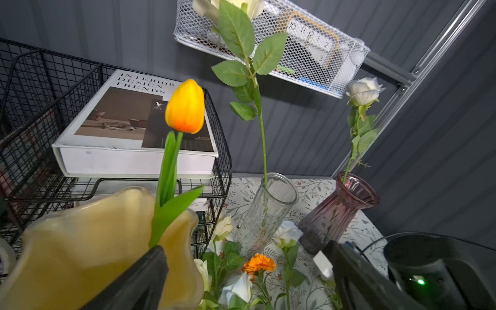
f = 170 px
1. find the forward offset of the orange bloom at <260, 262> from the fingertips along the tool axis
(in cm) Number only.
17.1
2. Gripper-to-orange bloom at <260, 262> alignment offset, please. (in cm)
2.8 to the right; 26.9 down
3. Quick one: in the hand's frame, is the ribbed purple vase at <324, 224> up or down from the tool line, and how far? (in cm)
25.5 down
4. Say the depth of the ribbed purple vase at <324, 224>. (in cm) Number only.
43.7
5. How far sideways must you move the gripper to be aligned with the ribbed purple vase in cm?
19.4 to the right
